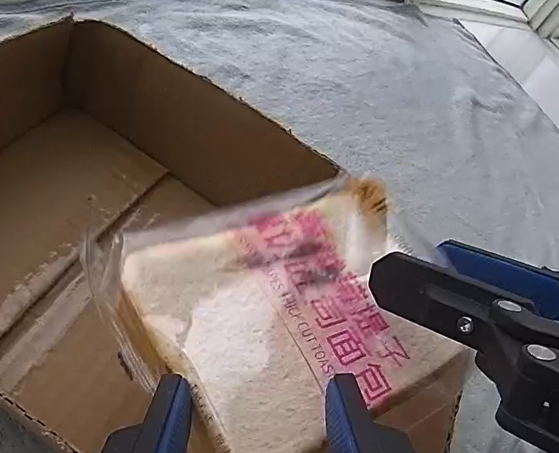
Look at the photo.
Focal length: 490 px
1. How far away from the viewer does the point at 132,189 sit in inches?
9.9 inches
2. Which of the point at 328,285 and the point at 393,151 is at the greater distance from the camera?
the point at 393,151
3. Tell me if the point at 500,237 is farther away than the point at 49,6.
yes
